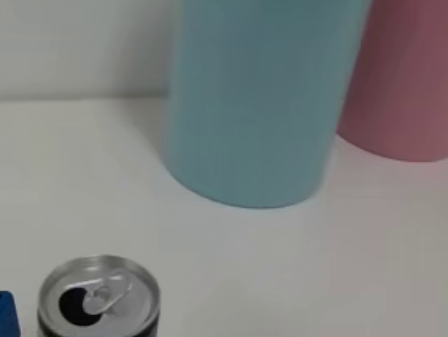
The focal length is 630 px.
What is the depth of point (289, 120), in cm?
48.5
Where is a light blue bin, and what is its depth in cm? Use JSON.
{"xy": [270, 24], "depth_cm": 44.2}
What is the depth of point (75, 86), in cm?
63.3
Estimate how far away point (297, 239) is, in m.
0.496
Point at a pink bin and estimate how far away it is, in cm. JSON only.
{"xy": [434, 21], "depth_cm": 56.6}
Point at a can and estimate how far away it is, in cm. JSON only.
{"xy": [96, 333], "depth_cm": 25.4}
